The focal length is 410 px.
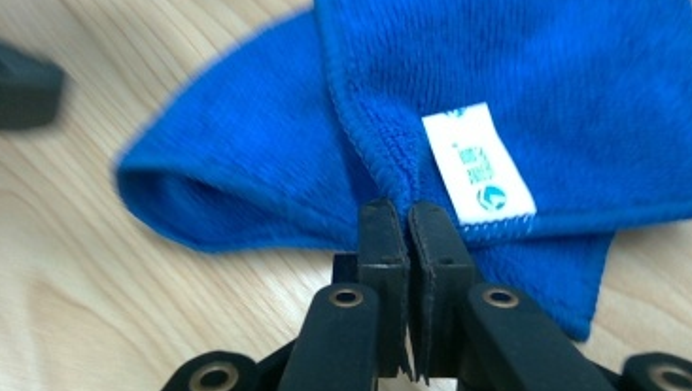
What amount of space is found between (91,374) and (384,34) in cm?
11.9

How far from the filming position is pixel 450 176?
0.330 feet

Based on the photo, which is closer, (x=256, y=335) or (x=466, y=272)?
(x=466, y=272)

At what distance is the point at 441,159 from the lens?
0.109 m

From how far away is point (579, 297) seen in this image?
9.3 cm

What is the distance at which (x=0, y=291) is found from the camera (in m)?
0.121

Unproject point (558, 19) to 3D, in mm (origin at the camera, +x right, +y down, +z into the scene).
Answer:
(67, -56, 128)

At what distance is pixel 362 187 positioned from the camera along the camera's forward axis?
9.7 cm

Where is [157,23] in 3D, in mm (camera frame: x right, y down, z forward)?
(-82, -75, 182)

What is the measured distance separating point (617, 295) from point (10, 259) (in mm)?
179

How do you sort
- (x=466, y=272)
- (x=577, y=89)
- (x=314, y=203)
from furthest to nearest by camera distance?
(x=577, y=89), (x=314, y=203), (x=466, y=272)

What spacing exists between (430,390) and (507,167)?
6.5 centimetres

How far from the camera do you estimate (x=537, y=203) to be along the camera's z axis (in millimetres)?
96

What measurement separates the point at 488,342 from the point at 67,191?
5.50 inches

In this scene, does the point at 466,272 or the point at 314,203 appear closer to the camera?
the point at 466,272

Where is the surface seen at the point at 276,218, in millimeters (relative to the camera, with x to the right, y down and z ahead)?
(-17, 6, 102)

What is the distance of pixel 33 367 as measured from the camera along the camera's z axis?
10.9cm

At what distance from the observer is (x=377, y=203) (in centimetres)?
9.0

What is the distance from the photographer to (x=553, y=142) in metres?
0.120

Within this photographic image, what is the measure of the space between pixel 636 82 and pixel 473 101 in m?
0.048

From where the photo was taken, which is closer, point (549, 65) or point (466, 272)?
point (466, 272)

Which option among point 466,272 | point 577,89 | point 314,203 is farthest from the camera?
point 577,89

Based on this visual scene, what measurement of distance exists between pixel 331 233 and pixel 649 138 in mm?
96
